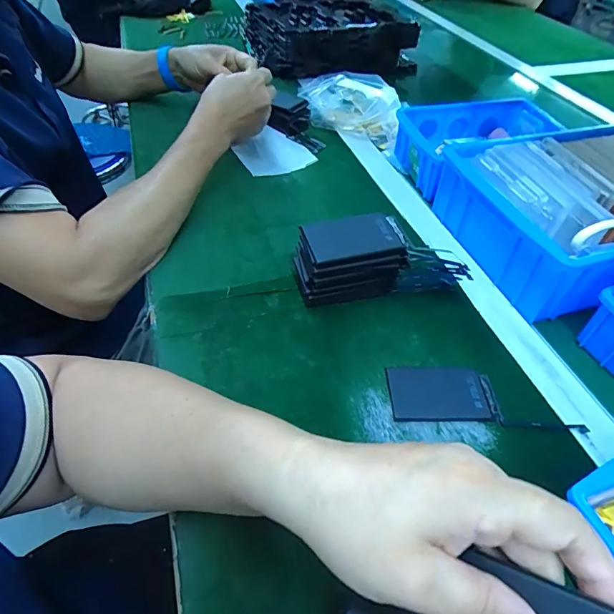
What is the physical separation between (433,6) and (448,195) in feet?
3.944

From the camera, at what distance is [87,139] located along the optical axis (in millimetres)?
1230

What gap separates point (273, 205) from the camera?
0.517m

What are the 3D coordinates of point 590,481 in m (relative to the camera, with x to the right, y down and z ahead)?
(0.160, 0.099, 0.237)

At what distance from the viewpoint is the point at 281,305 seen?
400 mm

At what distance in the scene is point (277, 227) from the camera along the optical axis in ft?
1.602

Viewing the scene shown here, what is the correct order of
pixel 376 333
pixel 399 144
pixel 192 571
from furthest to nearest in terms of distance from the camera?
1. pixel 399 144
2. pixel 376 333
3. pixel 192 571

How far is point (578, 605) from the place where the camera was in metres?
0.152

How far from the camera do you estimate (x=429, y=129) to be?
59.9 cm

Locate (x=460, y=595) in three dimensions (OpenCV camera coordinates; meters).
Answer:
(0.054, 0.102, 0.149)

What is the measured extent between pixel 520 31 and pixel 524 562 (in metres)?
1.516

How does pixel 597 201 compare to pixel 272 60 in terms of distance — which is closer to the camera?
pixel 597 201

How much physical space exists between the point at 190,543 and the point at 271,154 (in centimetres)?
49.9

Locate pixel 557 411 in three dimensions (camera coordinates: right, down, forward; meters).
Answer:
(0.198, 0.083, 0.332)

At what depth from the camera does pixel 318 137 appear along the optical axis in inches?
25.04

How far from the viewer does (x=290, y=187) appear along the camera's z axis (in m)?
0.558

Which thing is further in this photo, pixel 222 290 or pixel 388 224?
pixel 222 290

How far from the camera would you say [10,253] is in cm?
34.8

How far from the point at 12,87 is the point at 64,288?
0.285 metres

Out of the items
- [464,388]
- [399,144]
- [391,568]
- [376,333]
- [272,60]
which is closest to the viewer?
[391,568]

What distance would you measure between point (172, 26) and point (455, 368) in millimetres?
1064

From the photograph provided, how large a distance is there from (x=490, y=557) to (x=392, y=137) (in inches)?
22.95

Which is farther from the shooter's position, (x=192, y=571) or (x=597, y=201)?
(x=597, y=201)
